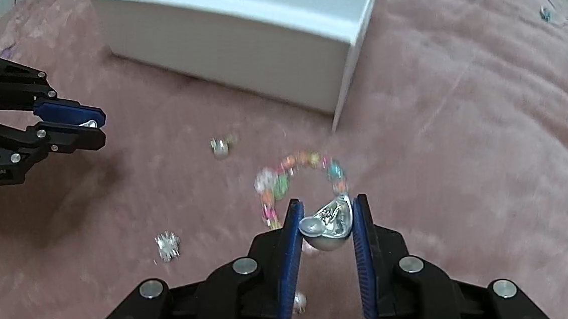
width of the heart charm (inches)?
Answer: 0.8 in.
Say how far the white box at pixel (177, 17) is from the heart charm at pixel (324, 229). (Unit: inches)
Answer: 8.2 in.
Which is nearest the camera out of the white box and the heart charm?
Answer: The heart charm.
